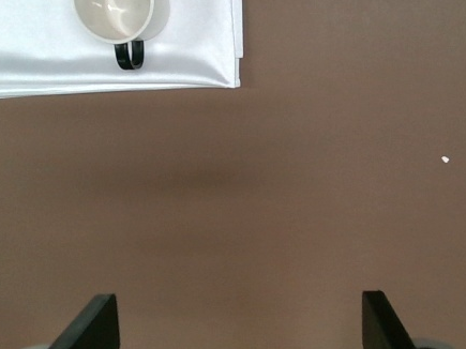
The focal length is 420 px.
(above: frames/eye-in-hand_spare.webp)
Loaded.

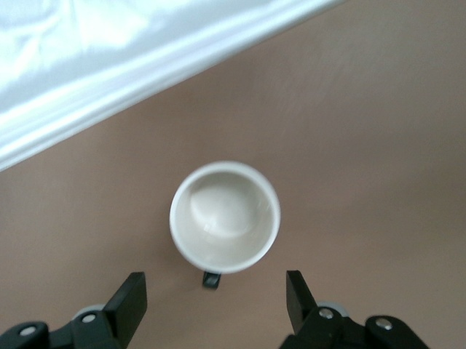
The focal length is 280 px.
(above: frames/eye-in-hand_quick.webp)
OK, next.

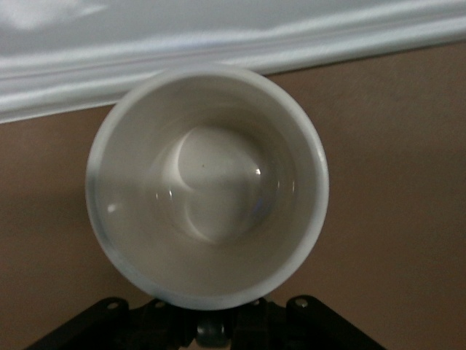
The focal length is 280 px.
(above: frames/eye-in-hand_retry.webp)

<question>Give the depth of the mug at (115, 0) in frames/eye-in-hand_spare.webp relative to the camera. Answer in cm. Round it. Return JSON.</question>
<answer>{"value_cm": 54}</answer>
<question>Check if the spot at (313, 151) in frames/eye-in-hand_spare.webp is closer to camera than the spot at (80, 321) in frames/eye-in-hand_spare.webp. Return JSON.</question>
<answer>{"value": false}</answer>
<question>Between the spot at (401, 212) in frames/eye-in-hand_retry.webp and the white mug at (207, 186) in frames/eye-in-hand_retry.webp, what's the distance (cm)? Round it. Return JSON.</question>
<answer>{"value_cm": 13}</answer>
